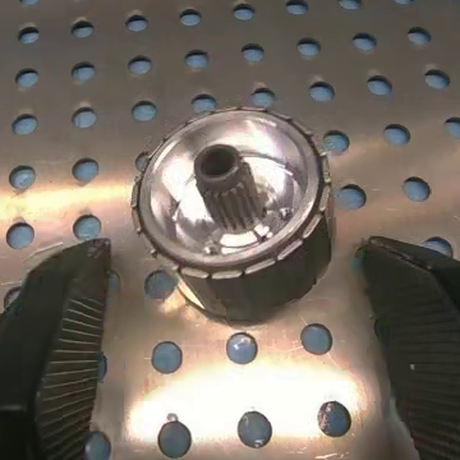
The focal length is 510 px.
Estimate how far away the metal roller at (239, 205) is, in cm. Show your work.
Real size ≈ 4.0 cm
Edge pixels: (183, 125), (302, 294)
Size in the image = √((302 − 183)² + (294 − 125)²) = 207 px
Distance from the camera = focal length × real size / size in the image = 510 × 4.0 / 207 = 9.9 cm
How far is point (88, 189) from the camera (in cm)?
12.6
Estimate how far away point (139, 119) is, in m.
0.135
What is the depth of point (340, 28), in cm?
14.5
